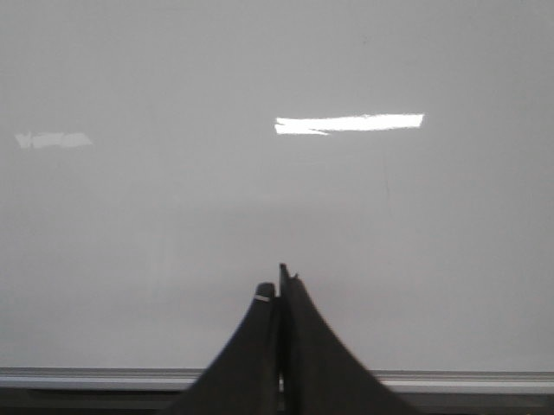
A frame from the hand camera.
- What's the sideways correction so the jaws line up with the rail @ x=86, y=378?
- 170 mm to the left
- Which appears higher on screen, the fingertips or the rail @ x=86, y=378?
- The fingertips
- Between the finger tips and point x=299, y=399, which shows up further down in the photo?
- Point x=299, y=399
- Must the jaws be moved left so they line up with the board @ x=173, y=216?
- Yes
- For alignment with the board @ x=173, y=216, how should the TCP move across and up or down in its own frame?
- 89 mm to the left and 69 mm down
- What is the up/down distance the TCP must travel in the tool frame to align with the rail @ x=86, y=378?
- 212 mm down
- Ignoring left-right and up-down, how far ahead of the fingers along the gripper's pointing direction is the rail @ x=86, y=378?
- 201 mm
